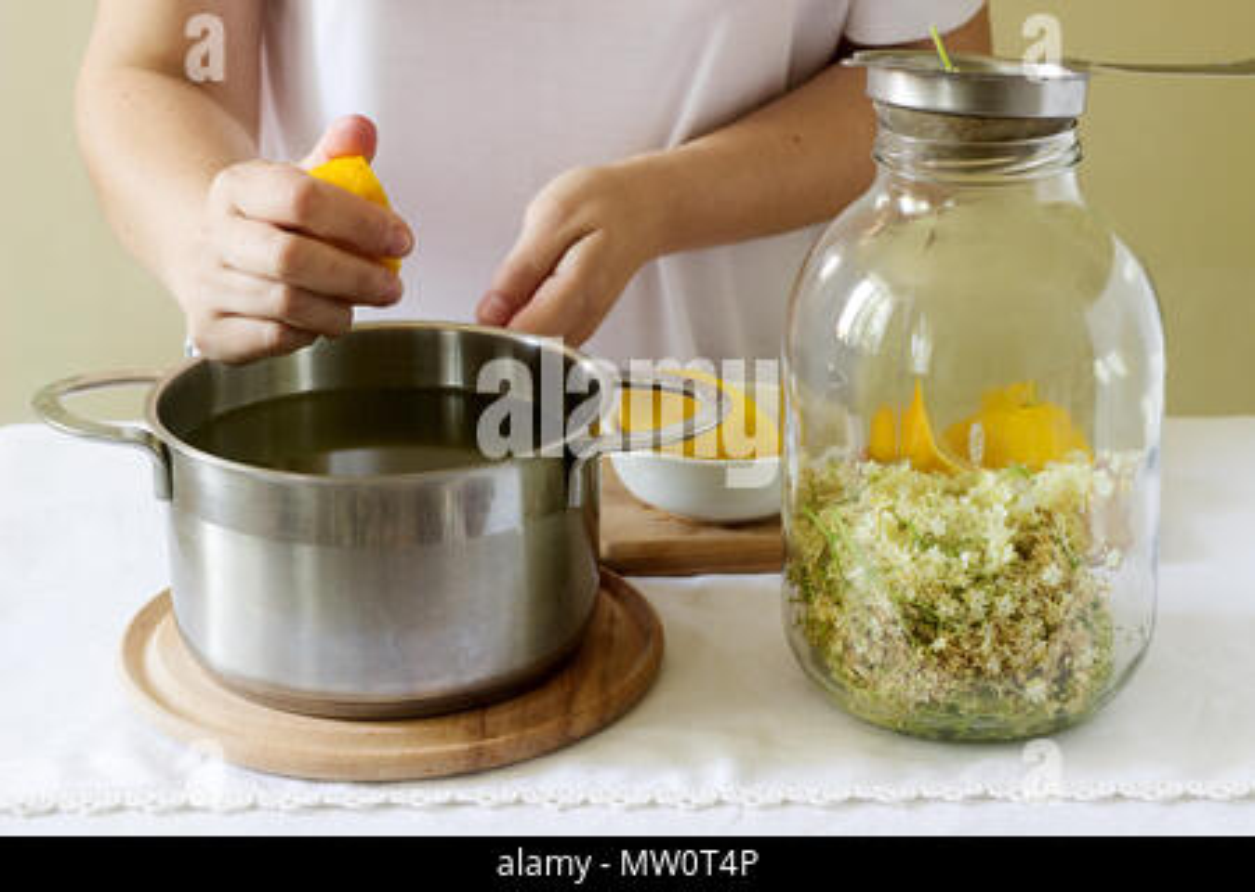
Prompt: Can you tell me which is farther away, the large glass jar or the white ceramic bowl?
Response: white ceramic bowl

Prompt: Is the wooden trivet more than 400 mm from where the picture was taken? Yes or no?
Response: yes

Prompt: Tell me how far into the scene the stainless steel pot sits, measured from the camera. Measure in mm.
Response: 958

